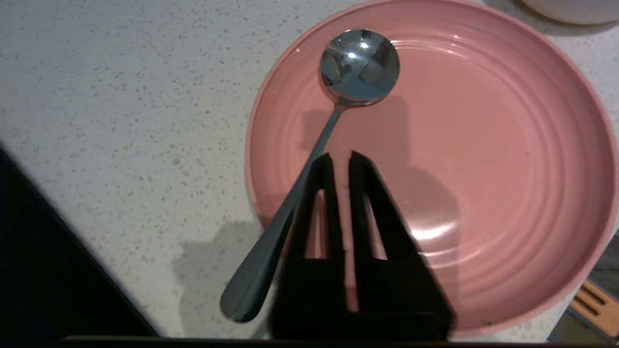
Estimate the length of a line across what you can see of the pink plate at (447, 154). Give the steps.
Real size ≈ 19.4 cm
Opposite edges: (282, 56), (603, 247)
Size in the image = √((603 − 282)² + (247 − 56)²) = 374 px
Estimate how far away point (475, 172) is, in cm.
18.3
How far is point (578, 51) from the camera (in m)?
0.201
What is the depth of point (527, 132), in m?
0.184
